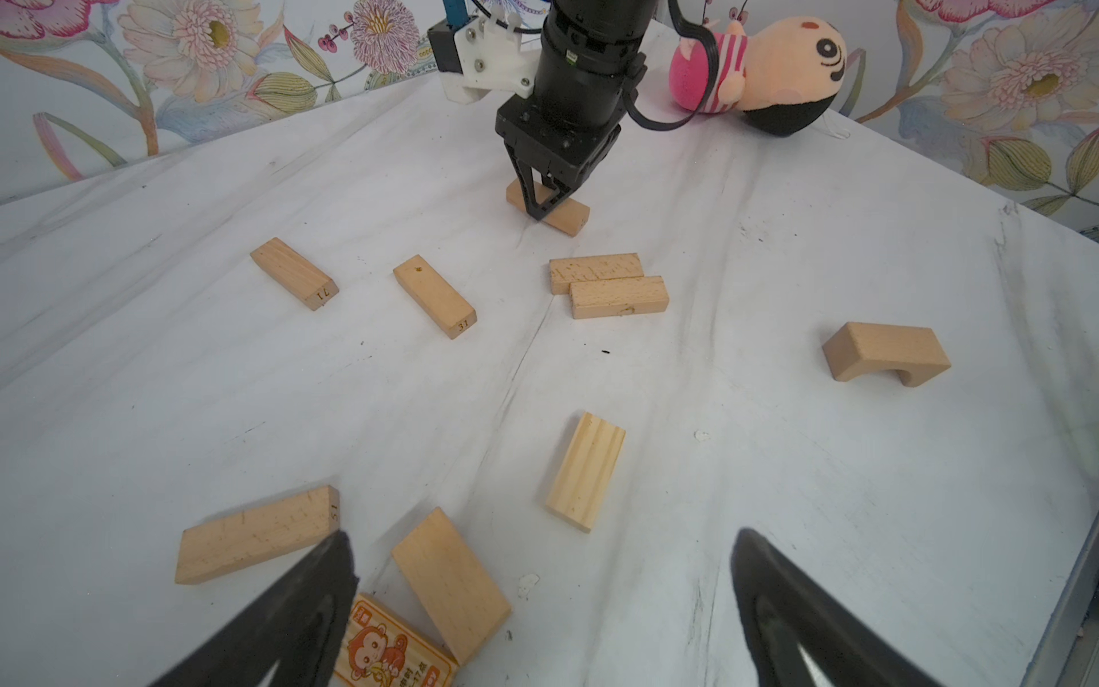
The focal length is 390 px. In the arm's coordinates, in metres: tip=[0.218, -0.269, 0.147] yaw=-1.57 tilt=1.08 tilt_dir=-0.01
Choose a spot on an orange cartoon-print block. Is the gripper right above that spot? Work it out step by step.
Orange cartoon-print block: at (392, 651)
Spot straight below the gripper: (534, 594)
Error right in the image ~ -0.067 m
Error up in the image ~ -0.022 m
Image right, in the arm's axes = (cos(yaw), sin(yaw)) = (cos(-1.57), sin(-1.57)) = (0.001, -1.000)
Image up, in the arm's axes = (-sin(yaw), cos(yaw)) = (1.000, 0.001)
Move = error right * image right + error up * image up = -0.067 * (0.001, -1.000) + (-0.022) * (1.000, 0.001) = (-0.022, 0.067) m
Goal = tip + move = (0.218, -0.269) + (-0.022, 0.067) = (0.196, -0.202) m
Length of the move = sqrt((-0.022)**2 + 0.067**2) = 0.071 m
Lined up (within 0.02 m)? 0.071 >= 0.02, so no
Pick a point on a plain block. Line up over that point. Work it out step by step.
Plain block: at (448, 583)
Spot straight below the gripper: (534, 594)
Error right in the image ~ -0.042 m
Error up in the image ~ 0.003 m
Image right, in the arm's axes = (cos(yaw), sin(yaw)) = (cos(-1.57), sin(-1.57)) = (0.001, -1.000)
Image up, in the arm's axes = (-sin(yaw), cos(yaw)) = (1.000, 0.001)
Move = error right * image right + error up * image up = -0.042 * (0.001, -1.000) + 0.003 * (1.000, 0.001) = (0.003, 0.042) m
Goal = tip + move = (0.218, -0.269) + (0.003, 0.042) = (0.221, -0.227) m
Length of the move = sqrt(0.003**2 + 0.042**2) = 0.042 m
Lined up already (within 0.02 m)? 0.042 >= 0.02, so no
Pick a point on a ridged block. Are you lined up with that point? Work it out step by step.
Ridged block: at (585, 469)
Spot straight below the gripper: (534, 594)
Error right in the image ~ 0.030 m
Error up in the image ~ 0.058 m
Image right, in the arm's axes = (cos(yaw), sin(yaw)) = (cos(-1.57), sin(-1.57)) = (0.001, -1.000)
Image up, in the arm's axes = (-sin(yaw), cos(yaw)) = (1.000, 0.001)
Move = error right * image right + error up * image up = 0.030 * (0.001, -1.000) + 0.058 * (1.000, 0.001) = (0.058, -0.030) m
Goal = tip + move = (0.218, -0.269) + (0.058, -0.030) = (0.276, -0.299) m
Length of the move = sqrt(0.058**2 + (-0.030)**2) = 0.065 m
Lined up (within 0.02 m)? 0.065 >= 0.02, so no
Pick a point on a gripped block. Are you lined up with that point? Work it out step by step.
Gripped block: at (571, 217)
Spot straight below the gripper: (534, 594)
Error right in the image ~ 0.030 m
Error up in the image ~ 0.266 m
Image right, in the arm's axes = (cos(yaw), sin(yaw)) = (cos(-1.57), sin(-1.57)) = (0.001, -1.000)
Image up, in the arm's axes = (-sin(yaw), cos(yaw)) = (1.000, 0.001)
Move = error right * image right + error up * image up = 0.030 * (0.001, -1.000) + 0.266 * (1.000, 0.001) = (0.266, -0.030) m
Goal = tip + move = (0.218, -0.269) + (0.266, -0.030) = (0.484, -0.299) m
Length of the move = sqrt(0.266**2 + (-0.030)**2) = 0.268 m
Lined up (within 0.02 m)? 0.268 >= 0.02, so no
